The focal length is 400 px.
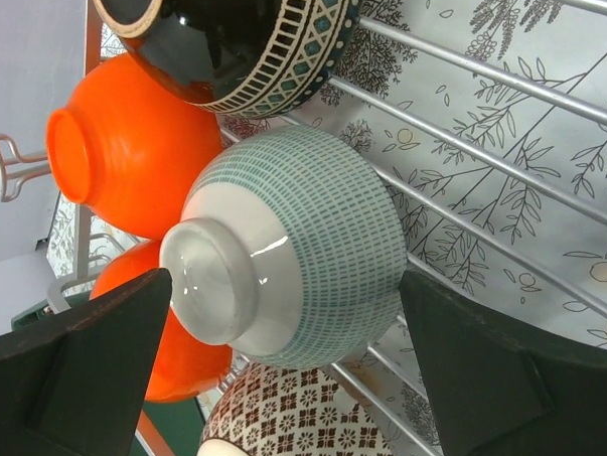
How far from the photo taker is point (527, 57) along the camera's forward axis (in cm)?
15.2

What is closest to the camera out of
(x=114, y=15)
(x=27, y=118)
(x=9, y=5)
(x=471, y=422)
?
(x=471, y=422)

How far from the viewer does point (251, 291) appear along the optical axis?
0.137 meters

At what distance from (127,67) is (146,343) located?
14.3cm

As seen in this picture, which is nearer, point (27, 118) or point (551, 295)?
point (551, 295)

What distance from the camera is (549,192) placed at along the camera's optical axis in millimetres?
119

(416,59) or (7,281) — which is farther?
(7,281)

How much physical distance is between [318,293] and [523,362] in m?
0.074

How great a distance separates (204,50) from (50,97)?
35.6 cm

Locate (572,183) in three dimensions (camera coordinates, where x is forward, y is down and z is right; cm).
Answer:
(15.2, -1.7, 10.2)

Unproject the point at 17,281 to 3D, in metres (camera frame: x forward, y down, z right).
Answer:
(0.572, 0.080, -0.430)

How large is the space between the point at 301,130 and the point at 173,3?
0.214 feet

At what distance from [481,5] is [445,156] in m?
0.060

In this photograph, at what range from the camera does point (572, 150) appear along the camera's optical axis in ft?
0.492

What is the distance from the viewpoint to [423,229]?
0.194m

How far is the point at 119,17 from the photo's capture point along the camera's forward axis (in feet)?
0.431

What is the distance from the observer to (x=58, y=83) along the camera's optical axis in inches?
15.21

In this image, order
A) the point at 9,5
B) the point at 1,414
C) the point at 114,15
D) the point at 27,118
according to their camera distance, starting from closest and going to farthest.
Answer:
the point at 1,414, the point at 114,15, the point at 9,5, the point at 27,118

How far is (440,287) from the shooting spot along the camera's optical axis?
12.0cm

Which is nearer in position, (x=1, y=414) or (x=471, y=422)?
(x=1, y=414)

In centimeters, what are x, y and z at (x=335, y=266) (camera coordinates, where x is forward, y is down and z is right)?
(13.9, 1.3, 1.1)

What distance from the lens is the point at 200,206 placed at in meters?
0.154

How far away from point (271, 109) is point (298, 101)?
0.012 metres
